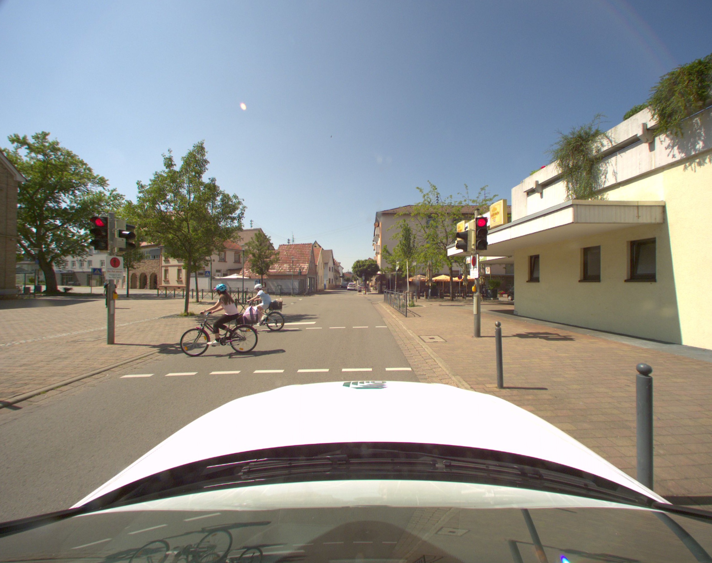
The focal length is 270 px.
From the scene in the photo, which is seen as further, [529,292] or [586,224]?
[529,292]

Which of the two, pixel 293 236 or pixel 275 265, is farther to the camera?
pixel 293 236

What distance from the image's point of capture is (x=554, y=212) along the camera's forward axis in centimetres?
633

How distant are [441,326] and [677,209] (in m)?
5.78

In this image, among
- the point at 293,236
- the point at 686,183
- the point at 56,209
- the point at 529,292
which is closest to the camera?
the point at 686,183

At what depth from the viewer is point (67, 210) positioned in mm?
27479

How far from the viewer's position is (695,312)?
539cm

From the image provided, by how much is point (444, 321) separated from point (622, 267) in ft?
16.0

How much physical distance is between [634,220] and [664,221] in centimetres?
65

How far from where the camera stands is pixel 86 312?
13.4m

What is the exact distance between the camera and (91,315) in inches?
488

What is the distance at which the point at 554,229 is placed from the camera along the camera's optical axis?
6.91m

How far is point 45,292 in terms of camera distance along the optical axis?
27685 mm

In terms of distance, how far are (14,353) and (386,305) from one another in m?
14.4

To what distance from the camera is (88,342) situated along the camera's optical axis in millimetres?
6814

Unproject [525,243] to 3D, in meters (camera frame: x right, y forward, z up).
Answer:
(5.91, 9.57, 1.28)

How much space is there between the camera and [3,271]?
21092mm

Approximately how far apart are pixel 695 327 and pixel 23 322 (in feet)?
65.5

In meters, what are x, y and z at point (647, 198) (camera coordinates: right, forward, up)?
(6.73, 6.27, 1.88)

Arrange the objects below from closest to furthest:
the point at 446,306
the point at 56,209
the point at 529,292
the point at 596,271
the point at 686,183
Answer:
1. the point at 686,183
2. the point at 596,271
3. the point at 529,292
4. the point at 446,306
5. the point at 56,209

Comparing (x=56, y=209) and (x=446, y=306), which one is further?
(x=56, y=209)

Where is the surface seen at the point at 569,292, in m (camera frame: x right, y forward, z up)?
(6.59, 8.43, -0.40)

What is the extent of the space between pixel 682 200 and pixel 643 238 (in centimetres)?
103
